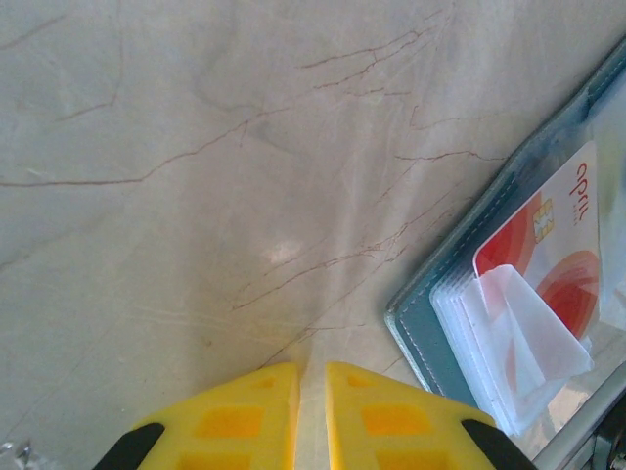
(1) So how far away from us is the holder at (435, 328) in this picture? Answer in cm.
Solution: 10.5
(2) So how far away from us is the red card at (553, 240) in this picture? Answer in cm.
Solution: 11.2
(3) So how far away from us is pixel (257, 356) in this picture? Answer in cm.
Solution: 8.5
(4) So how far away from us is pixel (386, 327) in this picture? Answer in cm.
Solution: 10.7
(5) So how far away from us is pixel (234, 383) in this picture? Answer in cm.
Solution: 7.7
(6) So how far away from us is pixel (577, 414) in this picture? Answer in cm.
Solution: 24.2
